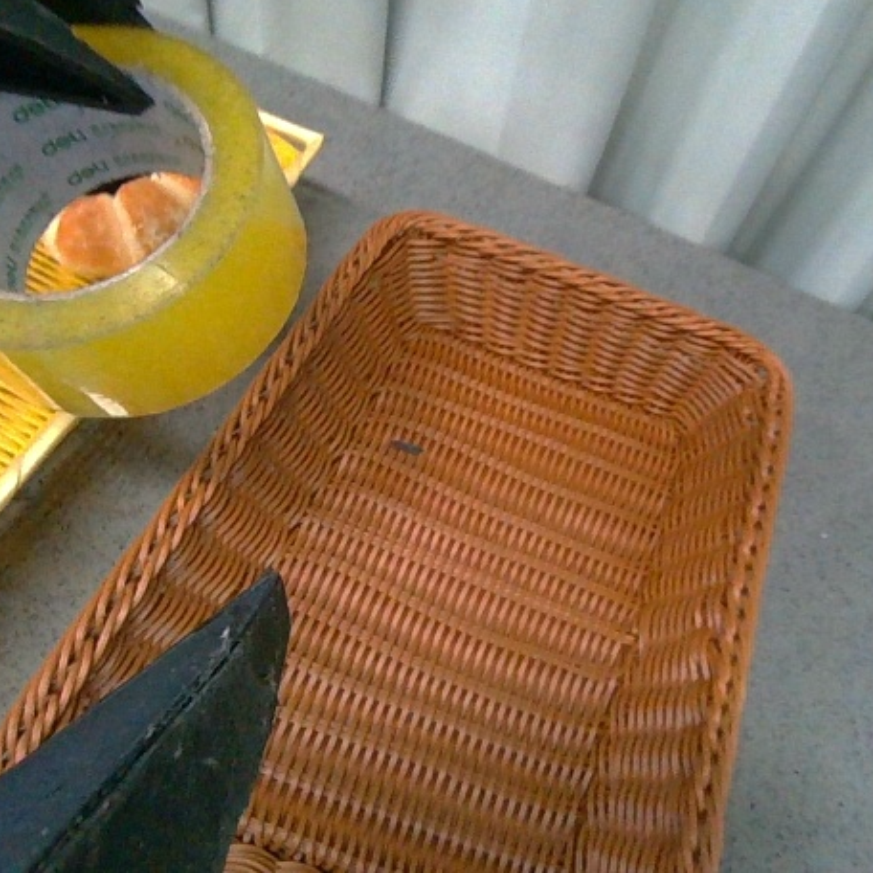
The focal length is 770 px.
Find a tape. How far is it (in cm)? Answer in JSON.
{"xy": [140, 341], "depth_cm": 20.5}
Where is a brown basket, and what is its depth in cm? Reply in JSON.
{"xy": [502, 466], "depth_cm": 40.4}
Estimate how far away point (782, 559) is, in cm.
42.8
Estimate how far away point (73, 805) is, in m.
0.062
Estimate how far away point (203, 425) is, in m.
0.391
